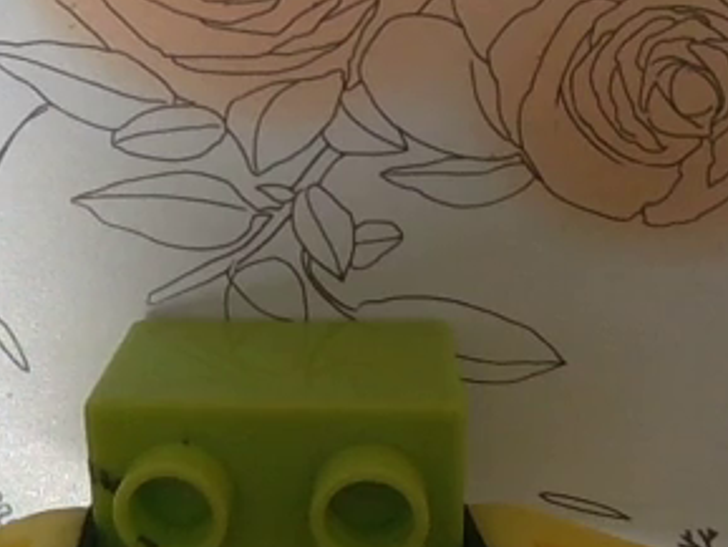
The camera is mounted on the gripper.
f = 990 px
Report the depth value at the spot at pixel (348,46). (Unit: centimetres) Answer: Roughly 9.1cm.
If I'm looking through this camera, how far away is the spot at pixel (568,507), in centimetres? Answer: Roughly 10.5cm.
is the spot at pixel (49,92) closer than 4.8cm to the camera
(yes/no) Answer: No.
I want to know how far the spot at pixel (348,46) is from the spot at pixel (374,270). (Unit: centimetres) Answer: Roughly 2.2cm.
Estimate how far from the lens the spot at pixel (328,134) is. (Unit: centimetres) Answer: Roughly 9.3cm.
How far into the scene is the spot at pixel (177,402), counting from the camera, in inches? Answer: Roughly 3.3in.
